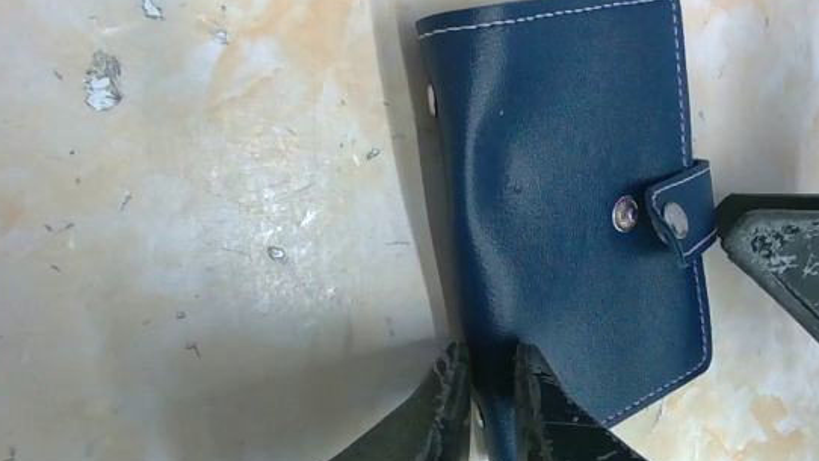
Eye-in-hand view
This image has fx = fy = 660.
**Which way should I slide the picture under the crop box to centre the blue wallet, left or right?**
Left.

**I want a half-size crop that excludes the silver stud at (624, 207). Which half do I discard, right or left?**
Right.

